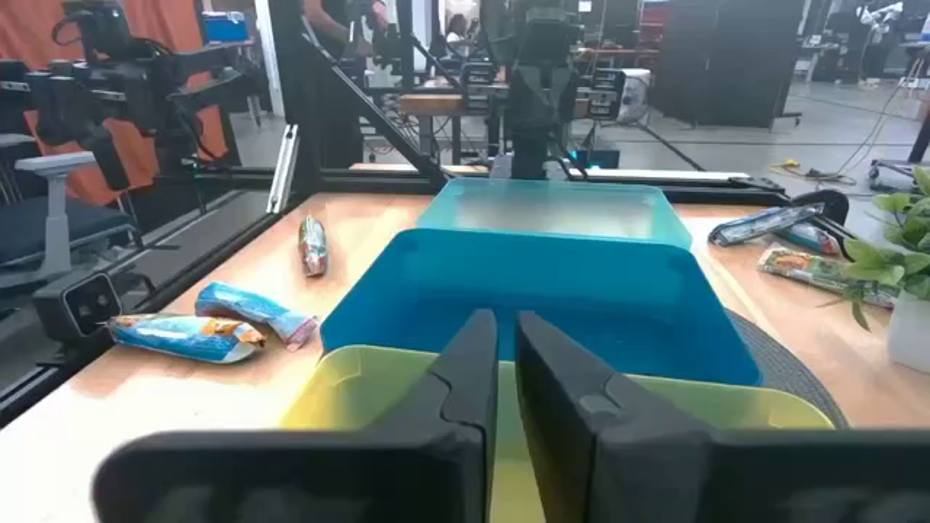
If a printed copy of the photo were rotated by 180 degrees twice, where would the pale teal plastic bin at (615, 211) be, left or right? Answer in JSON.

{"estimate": "right"}

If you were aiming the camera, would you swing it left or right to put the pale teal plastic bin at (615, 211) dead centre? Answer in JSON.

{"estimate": "right"}

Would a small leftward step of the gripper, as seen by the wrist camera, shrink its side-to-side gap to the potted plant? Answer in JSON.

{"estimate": "no"}

